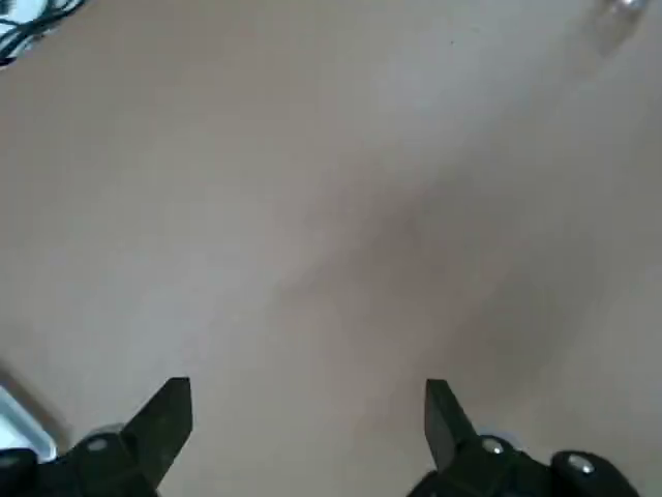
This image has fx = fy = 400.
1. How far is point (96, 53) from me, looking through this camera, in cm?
45.5
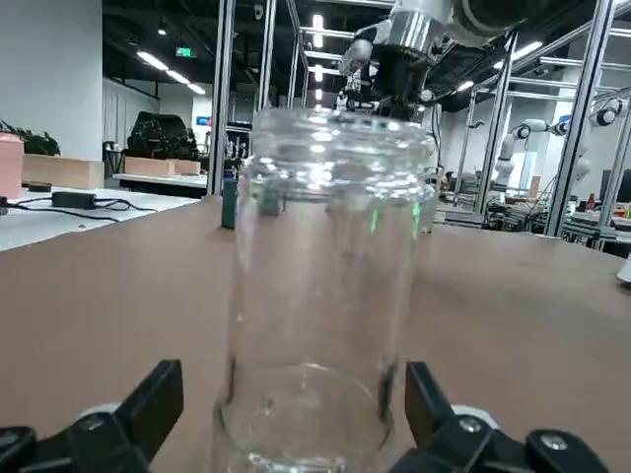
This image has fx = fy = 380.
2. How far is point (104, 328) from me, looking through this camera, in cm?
30.9
